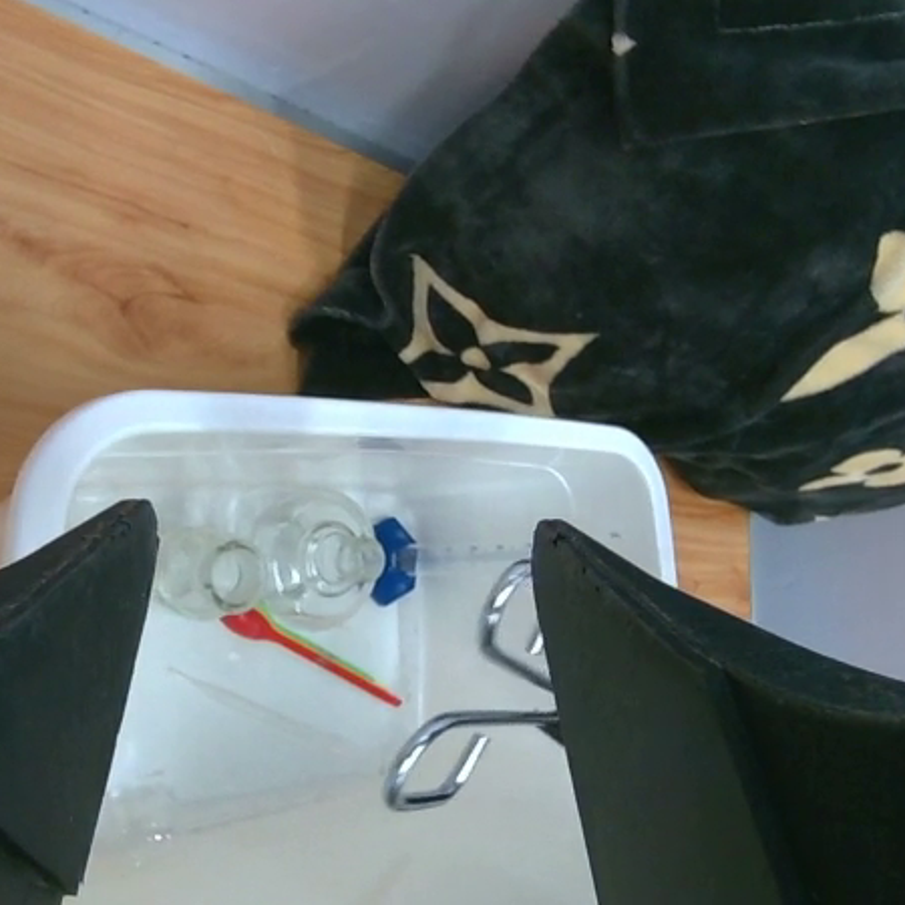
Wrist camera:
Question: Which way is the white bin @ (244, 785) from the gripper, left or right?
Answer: left

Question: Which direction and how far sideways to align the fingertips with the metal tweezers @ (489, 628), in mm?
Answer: 88 to the right

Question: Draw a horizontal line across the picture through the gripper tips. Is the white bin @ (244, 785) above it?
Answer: no

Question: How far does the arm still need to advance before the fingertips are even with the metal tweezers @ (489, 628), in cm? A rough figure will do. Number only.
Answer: 14

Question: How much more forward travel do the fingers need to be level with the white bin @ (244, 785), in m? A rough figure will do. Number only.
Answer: 0.05

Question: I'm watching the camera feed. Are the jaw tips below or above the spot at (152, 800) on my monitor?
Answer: above

